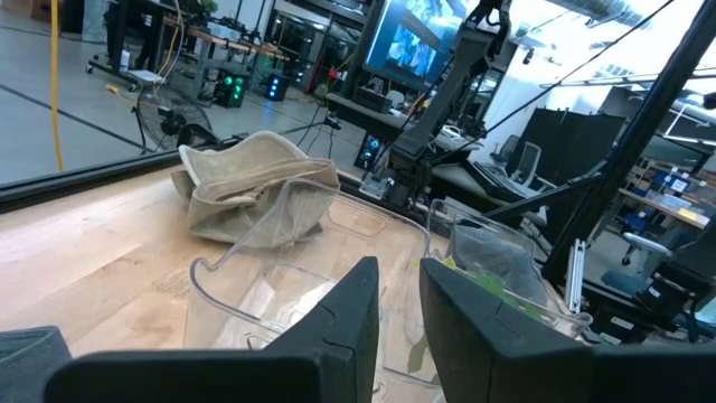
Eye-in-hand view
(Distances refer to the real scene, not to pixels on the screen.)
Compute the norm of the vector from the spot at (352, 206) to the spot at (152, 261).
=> approximately 0.401 meters
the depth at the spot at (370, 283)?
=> approximately 0.087 meters
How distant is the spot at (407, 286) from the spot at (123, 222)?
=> approximately 0.356 meters
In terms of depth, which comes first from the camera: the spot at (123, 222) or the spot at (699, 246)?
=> the spot at (123, 222)
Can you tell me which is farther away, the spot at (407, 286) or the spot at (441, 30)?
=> the spot at (441, 30)
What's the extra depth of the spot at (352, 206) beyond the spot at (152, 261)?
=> approximately 0.349 meters
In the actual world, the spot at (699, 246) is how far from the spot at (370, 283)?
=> approximately 0.935 meters
